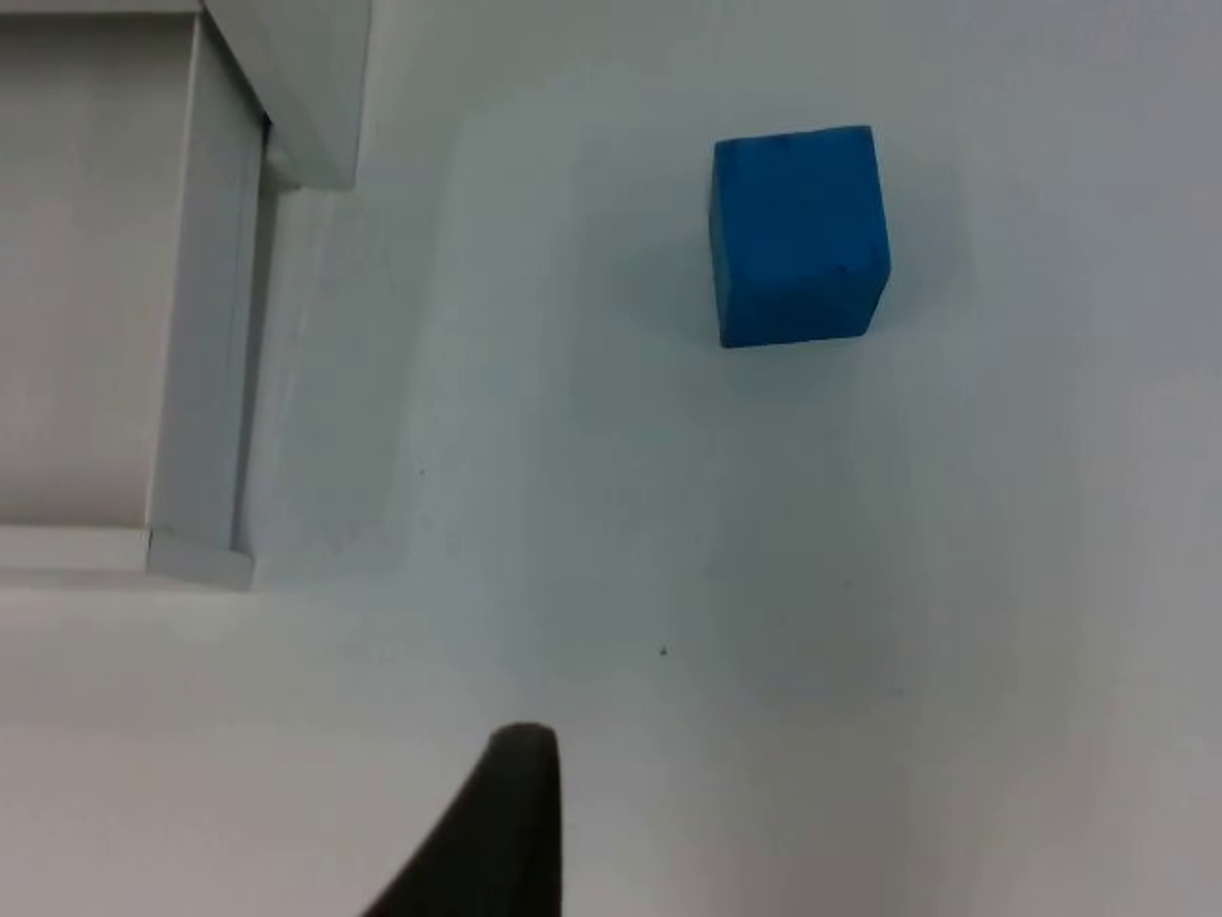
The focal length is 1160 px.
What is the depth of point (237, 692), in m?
0.370
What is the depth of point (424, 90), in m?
0.435
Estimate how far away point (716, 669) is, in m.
0.363
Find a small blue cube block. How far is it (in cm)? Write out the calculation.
Pixel: (795, 211)
Opposite edges: (789, 135), (809, 338)
Span in pixels = sqrt((809 - 789)^2 + (338 - 135)^2) = 204 px
Real span ≈ 6.5 cm
Depth = focal length * real span / span in pixels = 1160 * 6.5 / 204 = 37.0 cm
